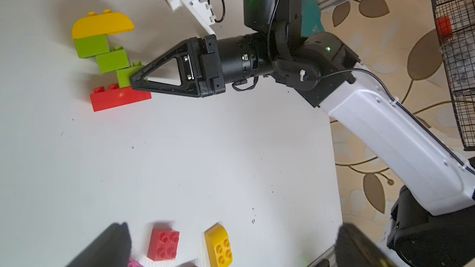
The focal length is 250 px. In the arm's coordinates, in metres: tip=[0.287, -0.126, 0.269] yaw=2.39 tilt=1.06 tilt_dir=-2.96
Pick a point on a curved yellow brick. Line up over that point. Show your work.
Curved yellow brick: pixel (110, 23)
Spot straight below the gripper: (58, 201)
Offset right in the picture ≈ 0.009 m
Offset up in the picture ≈ 0.189 m
Picture right, in the arm's axes = (cos(yaw), sin(yaw)) = (cos(2.39), sin(2.39)) = (-0.731, 0.683)
Picture up, in the arm's axes = (-sin(yaw), cos(yaw)) = (-0.683, -0.731)
Move = offset right × picture right + offset up × picture up = 0.009 × (-0.731, 0.683) + 0.189 × (-0.683, -0.731) = (-0.136, -0.132) m
New position = tip + move = (0.287, -0.126) + (-0.136, -0.132) = (0.151, -0.258) m
Length of the move = √((-0.136)² + (-0.132)²) = 0.190 m
Already lined up (within 0.02 m)? 0.190 ≥ 0.02, so no
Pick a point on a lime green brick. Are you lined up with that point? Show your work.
Lime green brick: pixel (91, 46)
Spot straight below the gripper: (58, 201)
Offset right in the picture ≈ -0.004 m
Offset up in the picture ≈ 0.160 m
Picture right, in the arm's axes = (cos(yaw), sin(yaw)) = (cos(2.39), sin(2.39)) = (-0.731, 0.683)
Picture up, in the arm's axes = (-sin(yaw), cos(yaw)) = (-0.683, -0.731)
Move = offset right × picture right + offset up × picture up = -0.004 × (-0.731, 0.683) + 0.160 × (-0.683, -0.731) = (-0.106, -0.120) m
New position = tip + move = (0.287, -0.126) + (-0.106, -0.120) = (0.181, -0.246) m
Length of the move = √((-0.106)² + (-0.120)²) = 0.160 m
Lined up (within 0.02 m)? 0.160 ≥ 0.02, so no
